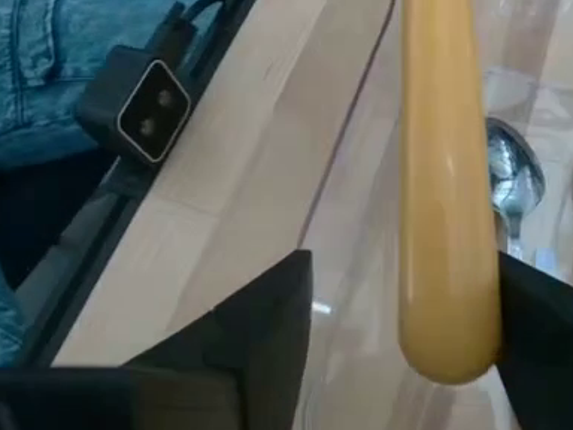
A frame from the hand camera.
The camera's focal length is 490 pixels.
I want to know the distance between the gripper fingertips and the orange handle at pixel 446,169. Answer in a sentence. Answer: The gap between the jaw tips and the orange handle at pixel 446,169 is about 2.8 centimetres.
